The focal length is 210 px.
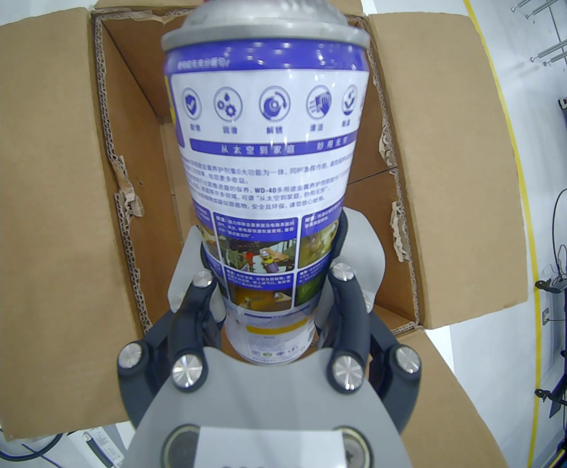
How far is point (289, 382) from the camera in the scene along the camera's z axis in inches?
2.15

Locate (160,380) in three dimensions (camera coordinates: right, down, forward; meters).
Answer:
(-0.039, 0.052, 0.069)

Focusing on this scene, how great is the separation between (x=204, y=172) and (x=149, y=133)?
8.79 inches

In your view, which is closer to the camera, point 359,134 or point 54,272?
point 54,272

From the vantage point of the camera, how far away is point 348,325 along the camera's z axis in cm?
6.8

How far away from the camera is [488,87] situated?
0.18 meters

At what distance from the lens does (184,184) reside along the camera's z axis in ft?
0.95

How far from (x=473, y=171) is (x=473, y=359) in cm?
173.3

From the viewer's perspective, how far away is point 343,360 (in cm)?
5.6

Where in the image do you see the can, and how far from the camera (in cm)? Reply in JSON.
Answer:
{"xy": [266, 155], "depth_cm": 5.7}

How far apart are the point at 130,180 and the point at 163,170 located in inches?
4.82

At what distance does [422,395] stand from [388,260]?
0.380ft

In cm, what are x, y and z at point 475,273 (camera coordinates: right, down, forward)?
(18.7, 4.4, 18.7)

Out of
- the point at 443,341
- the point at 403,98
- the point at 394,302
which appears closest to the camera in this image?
the point at 403,98

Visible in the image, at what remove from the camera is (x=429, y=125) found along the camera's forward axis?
7.21 inches

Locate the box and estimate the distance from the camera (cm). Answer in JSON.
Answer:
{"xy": [443, 177], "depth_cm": 18.4}

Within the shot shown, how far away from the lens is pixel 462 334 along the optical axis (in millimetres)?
1202

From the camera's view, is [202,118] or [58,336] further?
[58,336]

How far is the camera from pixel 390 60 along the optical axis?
18.2cm
